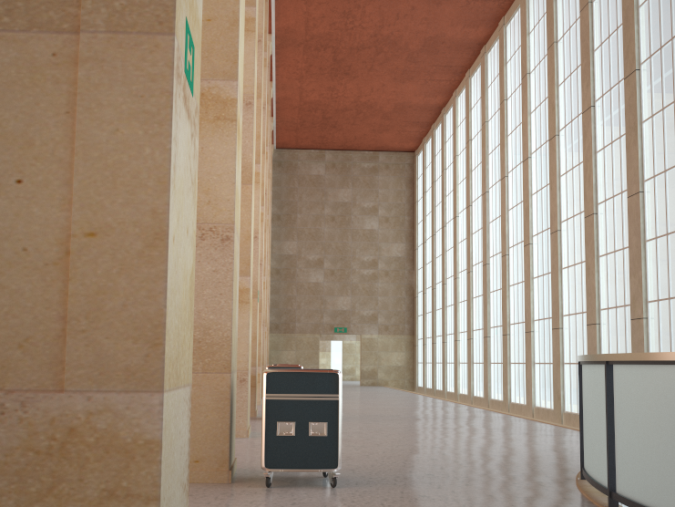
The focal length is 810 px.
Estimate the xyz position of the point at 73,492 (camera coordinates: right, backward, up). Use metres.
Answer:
(-1.44, -4.34, -1.31)

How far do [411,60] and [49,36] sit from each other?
3914cm

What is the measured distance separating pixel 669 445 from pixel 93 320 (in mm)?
5883

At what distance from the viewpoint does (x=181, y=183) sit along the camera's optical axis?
5.13m

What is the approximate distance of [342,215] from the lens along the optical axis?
59622 millimetres

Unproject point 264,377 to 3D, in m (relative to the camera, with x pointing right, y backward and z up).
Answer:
(-0.96, -10.55, -1.64)

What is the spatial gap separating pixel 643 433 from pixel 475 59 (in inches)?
1424

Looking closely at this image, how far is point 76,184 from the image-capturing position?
4570 mm

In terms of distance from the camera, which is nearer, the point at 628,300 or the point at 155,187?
the point at 155,187

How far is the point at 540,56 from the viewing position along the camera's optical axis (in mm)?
32048

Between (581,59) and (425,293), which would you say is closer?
(581,59)

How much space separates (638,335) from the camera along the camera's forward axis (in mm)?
22415

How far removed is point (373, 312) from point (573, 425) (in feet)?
105

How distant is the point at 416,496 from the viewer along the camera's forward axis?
9.89 metres

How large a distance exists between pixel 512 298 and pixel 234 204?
2549 cm

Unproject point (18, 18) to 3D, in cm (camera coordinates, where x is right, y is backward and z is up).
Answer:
(-186, -470, 136)

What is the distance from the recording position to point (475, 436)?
18364 millimetres

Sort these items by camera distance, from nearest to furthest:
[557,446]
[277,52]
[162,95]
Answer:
[162,95] → [557,446] → [277,52]

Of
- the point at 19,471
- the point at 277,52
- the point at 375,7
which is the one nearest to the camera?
the point at 19,471

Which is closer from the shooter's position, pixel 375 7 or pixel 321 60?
pixel 375 7

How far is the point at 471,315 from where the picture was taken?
41806 millimetres

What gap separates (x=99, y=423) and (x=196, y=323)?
665cm

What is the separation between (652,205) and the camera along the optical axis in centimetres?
2212
